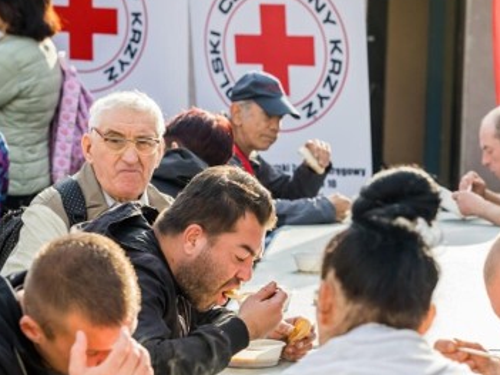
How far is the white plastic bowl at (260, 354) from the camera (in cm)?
375.4
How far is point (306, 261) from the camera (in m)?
5.488
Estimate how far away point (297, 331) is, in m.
3.934
